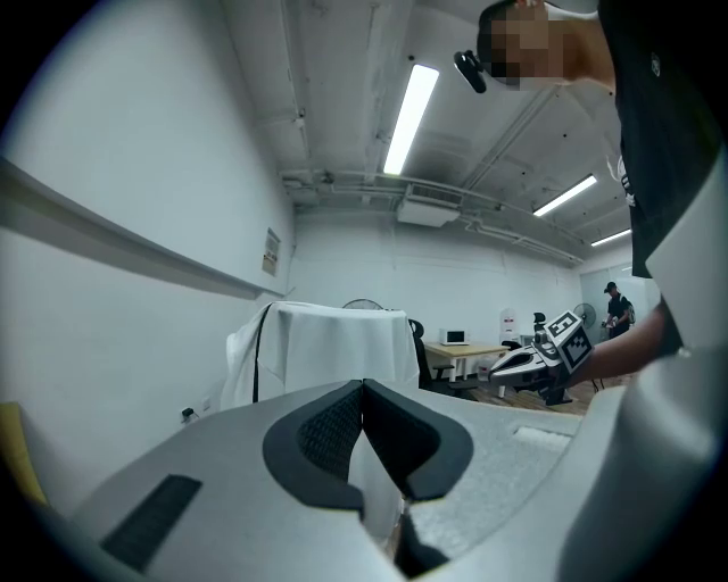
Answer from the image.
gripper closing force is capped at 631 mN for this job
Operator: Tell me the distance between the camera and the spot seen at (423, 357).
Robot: approximately 143 cm
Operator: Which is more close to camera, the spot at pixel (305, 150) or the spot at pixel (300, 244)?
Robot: the spot at pixel (305, 150)
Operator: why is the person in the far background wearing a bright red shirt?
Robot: they aren't, the shirt that person has on is dark.
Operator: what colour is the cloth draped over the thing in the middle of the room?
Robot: white
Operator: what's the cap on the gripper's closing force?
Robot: 631 mN
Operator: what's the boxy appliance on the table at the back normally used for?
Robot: it looks like a microwave, which is normally used for heating up food.
